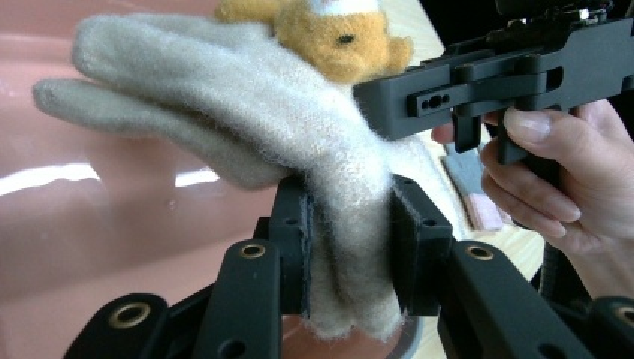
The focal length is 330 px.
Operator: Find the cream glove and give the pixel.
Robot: x=247, y=127
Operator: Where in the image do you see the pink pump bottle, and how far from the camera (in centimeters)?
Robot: not in the image
